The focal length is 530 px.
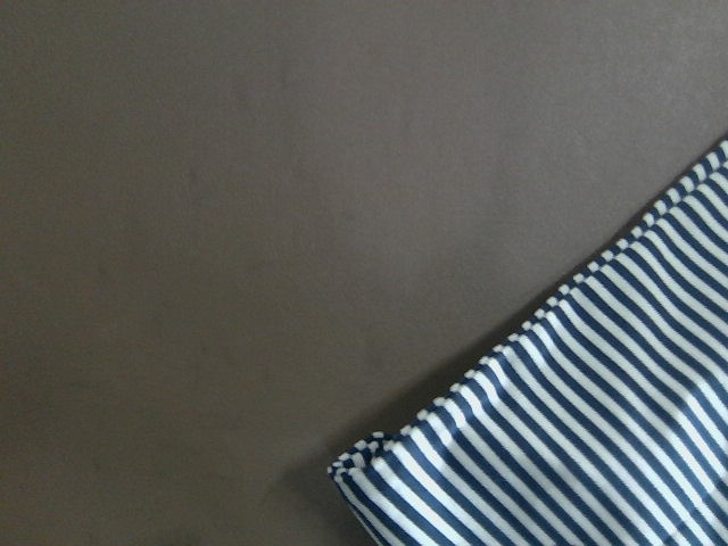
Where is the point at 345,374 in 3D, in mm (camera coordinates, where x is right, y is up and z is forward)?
(-6, -31, 167)

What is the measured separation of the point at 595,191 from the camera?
0.17 meters

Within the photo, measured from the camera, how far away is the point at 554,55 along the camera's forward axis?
0.563 ft

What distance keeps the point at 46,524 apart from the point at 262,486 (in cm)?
6.5

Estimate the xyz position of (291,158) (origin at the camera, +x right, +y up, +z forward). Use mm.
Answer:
(-22, 36, 163)

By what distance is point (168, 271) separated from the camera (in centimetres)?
16.0

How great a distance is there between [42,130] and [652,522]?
0.715 ft

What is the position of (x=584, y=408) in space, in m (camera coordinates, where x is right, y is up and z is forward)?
(0.067, -0.041, 0.162)

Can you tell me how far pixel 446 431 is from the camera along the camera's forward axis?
0.15 meters

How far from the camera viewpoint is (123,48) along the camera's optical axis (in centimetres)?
15.7

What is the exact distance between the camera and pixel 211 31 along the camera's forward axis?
15.9 centimetres

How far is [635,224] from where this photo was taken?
17.6 centimetres

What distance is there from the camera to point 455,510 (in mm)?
155

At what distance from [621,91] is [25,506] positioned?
22.8 centimetres

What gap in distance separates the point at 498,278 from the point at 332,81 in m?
0.08

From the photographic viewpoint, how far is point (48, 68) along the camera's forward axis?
0.507 ft

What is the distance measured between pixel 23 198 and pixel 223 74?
0.07 metres

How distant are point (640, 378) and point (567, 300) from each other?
0.106 feet
